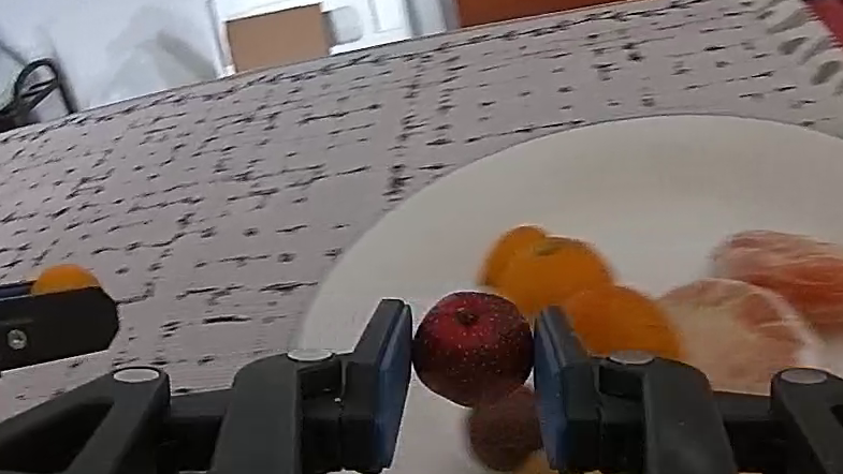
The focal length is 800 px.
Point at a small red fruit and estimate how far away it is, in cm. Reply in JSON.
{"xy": [469, 343], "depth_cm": 12.9}
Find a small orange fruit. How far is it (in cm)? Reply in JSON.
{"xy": [613, 320], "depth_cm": 20.7}
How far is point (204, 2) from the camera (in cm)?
181.2
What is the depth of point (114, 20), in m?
1.836
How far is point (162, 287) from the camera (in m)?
0.337
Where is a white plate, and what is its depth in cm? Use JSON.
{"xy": [655, 193], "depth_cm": 29.6}
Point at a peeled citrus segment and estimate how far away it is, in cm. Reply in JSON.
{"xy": [840, 285], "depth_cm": 21.6}
